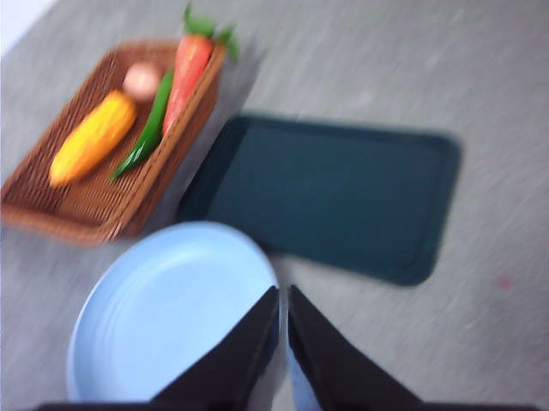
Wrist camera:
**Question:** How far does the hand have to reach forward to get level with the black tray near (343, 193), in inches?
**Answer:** About 9.9 inches

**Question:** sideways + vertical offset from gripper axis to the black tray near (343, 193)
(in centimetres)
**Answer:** Right: 6.0 centimetres / down: 5.5 centimetres

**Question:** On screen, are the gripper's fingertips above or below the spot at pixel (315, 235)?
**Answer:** Below

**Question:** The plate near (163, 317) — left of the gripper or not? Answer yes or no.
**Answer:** Yes

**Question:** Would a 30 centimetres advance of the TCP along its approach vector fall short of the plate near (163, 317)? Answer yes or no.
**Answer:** No

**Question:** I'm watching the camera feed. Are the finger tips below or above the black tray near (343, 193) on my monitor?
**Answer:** Below

